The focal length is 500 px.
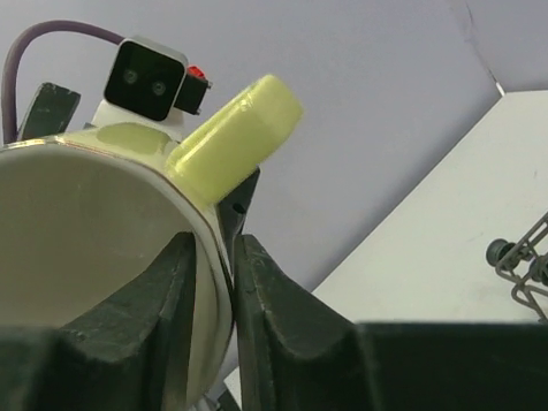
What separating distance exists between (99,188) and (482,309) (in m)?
0.553

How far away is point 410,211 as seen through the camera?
832 millimetres

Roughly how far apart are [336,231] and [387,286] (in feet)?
0.528

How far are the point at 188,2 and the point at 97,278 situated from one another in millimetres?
654

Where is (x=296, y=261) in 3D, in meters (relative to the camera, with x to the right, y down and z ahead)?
(0.035, 0.092, 0.842)

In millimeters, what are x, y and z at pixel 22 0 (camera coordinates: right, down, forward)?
(-343, -280, 635)

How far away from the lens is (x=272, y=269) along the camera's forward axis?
0.365ft

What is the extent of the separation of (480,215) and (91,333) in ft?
2.350

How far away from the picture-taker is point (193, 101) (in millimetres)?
303

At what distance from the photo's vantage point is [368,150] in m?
0.862

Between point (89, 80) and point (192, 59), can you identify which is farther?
point (192, 59)

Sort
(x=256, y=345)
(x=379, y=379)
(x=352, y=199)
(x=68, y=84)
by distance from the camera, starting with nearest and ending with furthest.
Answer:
(x=379, y=379), (x=256, y=345), (x=68, y=84), (x=352, y=199)

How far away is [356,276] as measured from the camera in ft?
2.588

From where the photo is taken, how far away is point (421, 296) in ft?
2.200

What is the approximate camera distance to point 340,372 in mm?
38

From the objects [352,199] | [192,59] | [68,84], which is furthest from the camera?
[352,199]

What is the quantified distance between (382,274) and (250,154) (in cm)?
65.9

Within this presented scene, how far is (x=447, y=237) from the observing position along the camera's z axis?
726 mm

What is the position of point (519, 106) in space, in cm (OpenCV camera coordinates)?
(40.9, -16.7, 86.7)

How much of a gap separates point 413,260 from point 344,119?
25.6 cm

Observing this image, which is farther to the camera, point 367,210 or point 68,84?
point 367,210

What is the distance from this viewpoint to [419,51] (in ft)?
2.851
